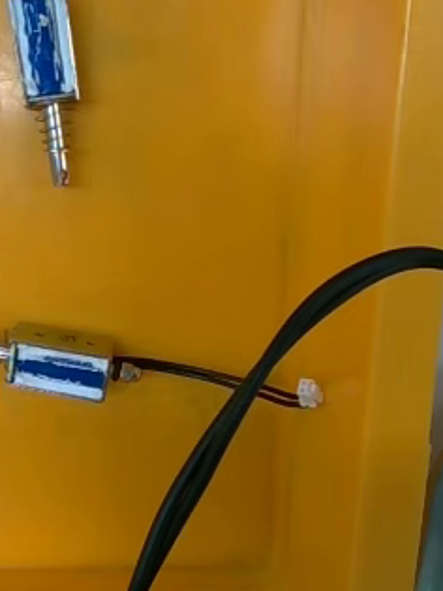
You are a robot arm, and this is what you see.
(1) What's the distance to point (x=29, y=520) from the camera position?
Solution: The estimated depth of point (x=29, y=520) from the camera is 0.237 meters.
(2) I'd like the distance from the camera to point (x=442, y=385).
Solution: From where the picture was taken, point (x=442, y=385) is about 0.249 meters away.
(3) So how far away from us is point (x=261, y=44) in this picture?
Solution: The z-distance from the camera to point (x=261, y=44) is 0.216 meters.
(4) distance camera point (x=91, y=447)
Solution: From the lens, point (x=91, y=447) is about 0.235 meters away.
(5) Find out if point (x=231, y=271) is farther than 0.6 meters from the camera
Solution: Nope.
(6) Now find how far point (x=442, y=385) is from point (x=119, y=284).
Solution: From point (x=119, y=284) to point (x=442, y=385) it is 0.110 meters.
(7) Distance from point (x=91, y=447) to point (x=29, y=520)?
Solution: Straight-line distance, point (x=29, y=520) to point (x=91, y=447): 0.033 meters.
(8) i need the depth for point (x=119, y=284)
Solution: From where the picture was taken, point (x=119, y=284) is about 0.224 meters away.
